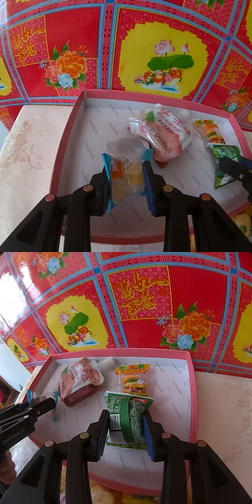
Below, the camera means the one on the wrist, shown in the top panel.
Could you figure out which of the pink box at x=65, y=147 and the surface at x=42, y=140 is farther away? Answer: The surface at x=42, y=140
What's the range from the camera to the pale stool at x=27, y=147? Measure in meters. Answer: 0.132 meters
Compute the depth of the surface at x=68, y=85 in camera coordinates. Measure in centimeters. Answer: 16.4 centimeters
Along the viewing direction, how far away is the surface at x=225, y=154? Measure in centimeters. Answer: 12.4 centimeters
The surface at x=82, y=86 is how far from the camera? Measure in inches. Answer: 6.6 inches
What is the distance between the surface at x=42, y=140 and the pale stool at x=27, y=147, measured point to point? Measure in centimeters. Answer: 2.5 centimeters
